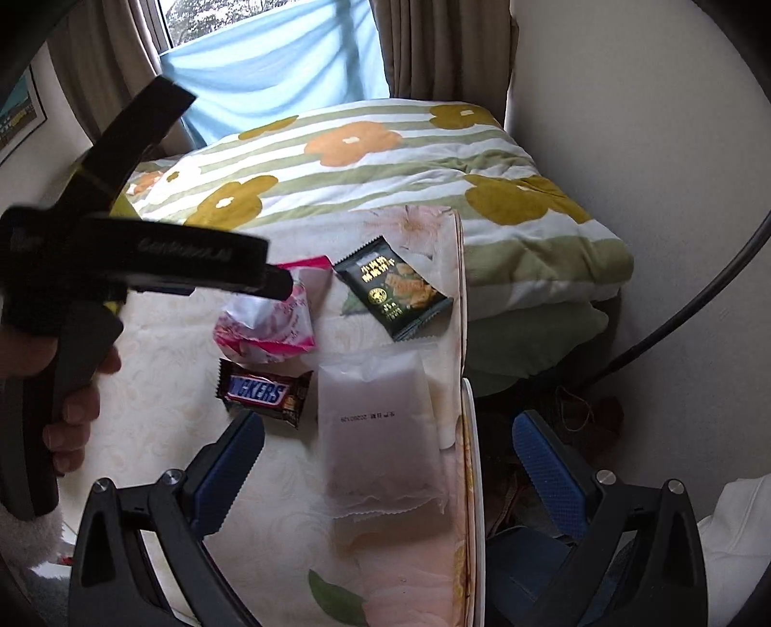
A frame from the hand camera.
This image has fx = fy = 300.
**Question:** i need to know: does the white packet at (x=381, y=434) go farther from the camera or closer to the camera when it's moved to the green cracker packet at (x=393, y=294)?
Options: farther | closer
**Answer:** farther

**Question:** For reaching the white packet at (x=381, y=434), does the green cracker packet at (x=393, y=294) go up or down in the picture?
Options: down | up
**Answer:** down

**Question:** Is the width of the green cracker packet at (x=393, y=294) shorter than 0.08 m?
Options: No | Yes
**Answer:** Yes

